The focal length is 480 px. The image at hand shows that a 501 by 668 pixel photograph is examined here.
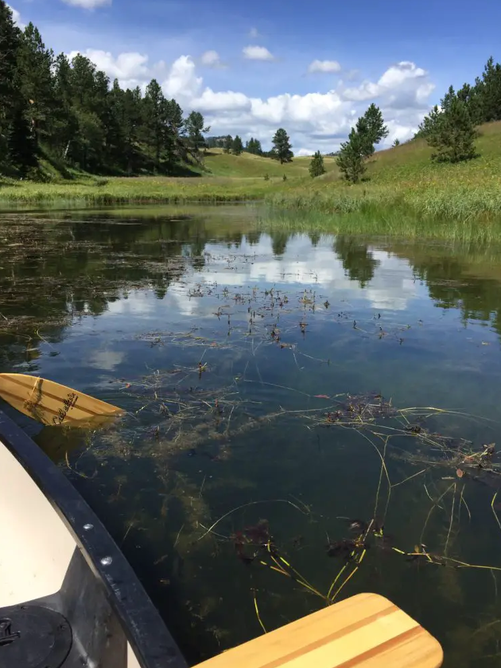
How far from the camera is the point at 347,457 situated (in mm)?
3631

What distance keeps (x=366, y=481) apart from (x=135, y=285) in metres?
7.25

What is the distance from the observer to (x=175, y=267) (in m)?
11.8

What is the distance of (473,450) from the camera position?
3.71 m

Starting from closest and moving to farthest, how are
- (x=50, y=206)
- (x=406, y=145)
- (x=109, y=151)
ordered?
(x=50, y=206) → (x=406, y=145) → (x=109, y=151)

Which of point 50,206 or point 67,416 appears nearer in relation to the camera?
point 67,416

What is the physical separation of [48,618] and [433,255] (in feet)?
42.5

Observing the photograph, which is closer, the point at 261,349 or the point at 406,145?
the point at 261,349

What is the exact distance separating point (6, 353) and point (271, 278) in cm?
616

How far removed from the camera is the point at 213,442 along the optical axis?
381cm

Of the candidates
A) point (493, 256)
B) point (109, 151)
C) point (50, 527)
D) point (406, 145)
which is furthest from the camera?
point (109, 151)

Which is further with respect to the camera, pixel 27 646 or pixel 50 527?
pixel 50 527

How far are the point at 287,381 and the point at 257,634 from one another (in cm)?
288

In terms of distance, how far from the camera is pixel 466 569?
102 inches

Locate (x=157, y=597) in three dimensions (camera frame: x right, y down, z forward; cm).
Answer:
(-47, 133, 242)

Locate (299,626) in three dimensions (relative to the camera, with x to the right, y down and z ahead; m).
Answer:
(0.15, 0.89, 1.46)

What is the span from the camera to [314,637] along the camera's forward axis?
1419mm

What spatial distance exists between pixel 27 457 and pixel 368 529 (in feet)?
6.42

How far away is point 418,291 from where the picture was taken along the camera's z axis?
911 cm

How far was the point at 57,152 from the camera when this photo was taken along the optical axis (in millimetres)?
58201

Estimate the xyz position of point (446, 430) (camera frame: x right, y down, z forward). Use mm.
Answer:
(1636, 802, 4013)

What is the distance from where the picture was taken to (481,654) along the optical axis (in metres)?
2.13

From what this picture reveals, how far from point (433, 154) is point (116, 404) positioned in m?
42.6
